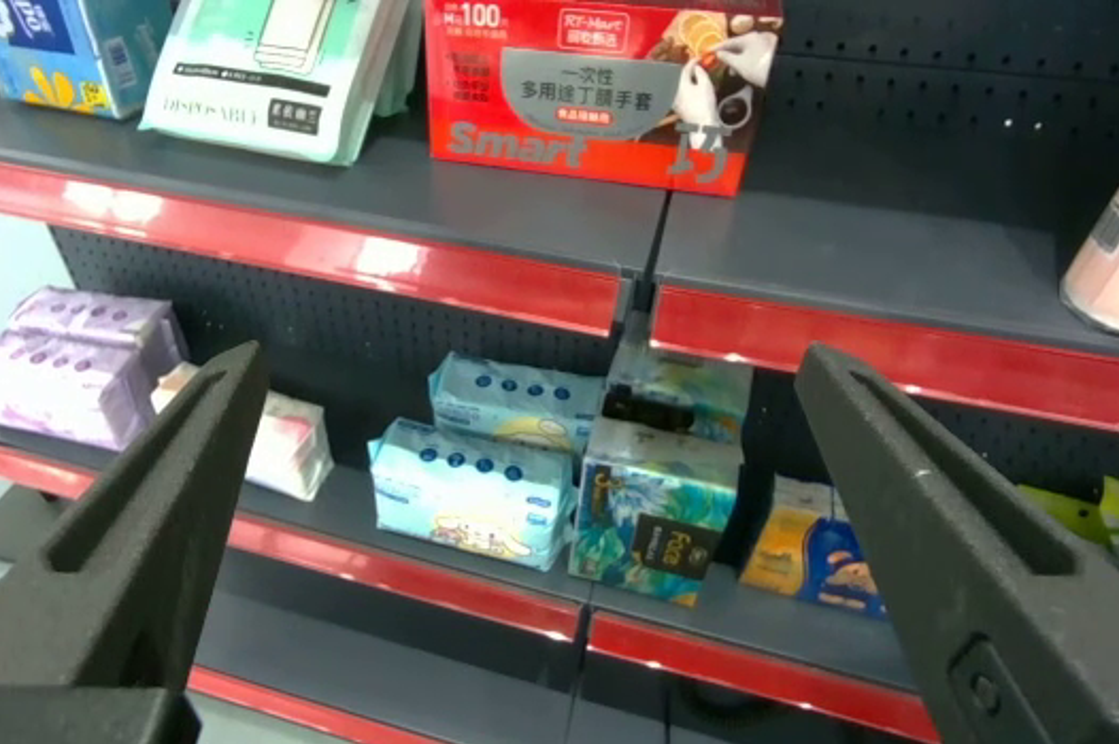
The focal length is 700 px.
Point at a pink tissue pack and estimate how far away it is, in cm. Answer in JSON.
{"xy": [56, 385], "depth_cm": 76.9}
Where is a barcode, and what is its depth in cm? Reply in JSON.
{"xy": [118, 56], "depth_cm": 55.9}
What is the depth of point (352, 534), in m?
0.75
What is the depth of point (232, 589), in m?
1.10
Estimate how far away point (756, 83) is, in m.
0.46
